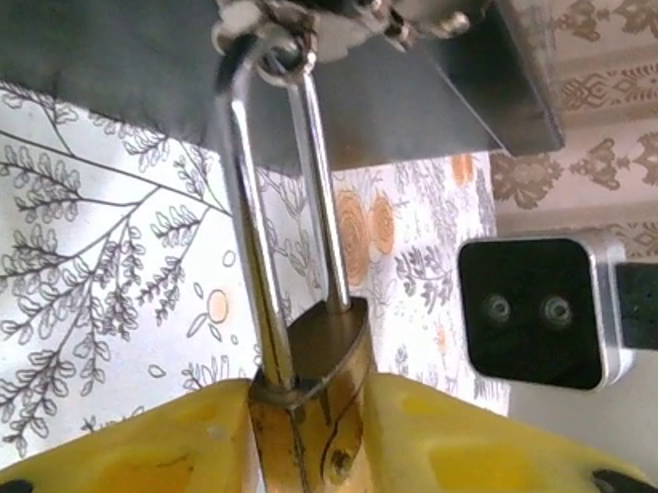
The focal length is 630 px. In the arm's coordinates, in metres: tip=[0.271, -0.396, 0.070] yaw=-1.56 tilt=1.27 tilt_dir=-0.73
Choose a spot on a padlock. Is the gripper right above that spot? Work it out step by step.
Padlock: pixel (311, 420)
Going straight down, the gripper lands at: (312, 408)
Gap right in the picture ≈ -0.009 m
Gap up in the picture ≈ -0.001 m
Picture right, in the arm's axes = (cos(yaw), sin(yaw)) = (cos(-1.56), sin(-1.56)) = (0.011, -1.000)
Picture up, in the arm's axes = (-sin(yaw), cos(yaw)) = (1.000, 0.011)
Move = gap right × picture right + gap up × picture up = -0.009 × (0.011, -1.000) + (-0.001) × (1.000, 0.011) = (-0.001, 0.009) m
Goal = tip + move = (0.271, -0.396) + (-0.001, 0.009) = (0.270, -0.387) m
Length of the move = √((-0.001)² + 0.009²) = 0.009 m
Lined up (within 0.02 m)? 0.009 < 0.02, so yes
